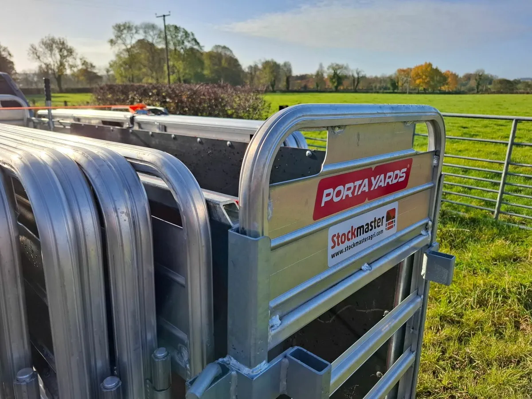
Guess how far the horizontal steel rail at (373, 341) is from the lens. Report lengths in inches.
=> ~77.0 in
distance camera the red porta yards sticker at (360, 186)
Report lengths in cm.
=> ~174.9 cm
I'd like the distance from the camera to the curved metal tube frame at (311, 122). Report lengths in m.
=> ~1.496 m
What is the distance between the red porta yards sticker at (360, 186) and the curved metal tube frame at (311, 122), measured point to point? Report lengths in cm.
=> ~35.6 cm
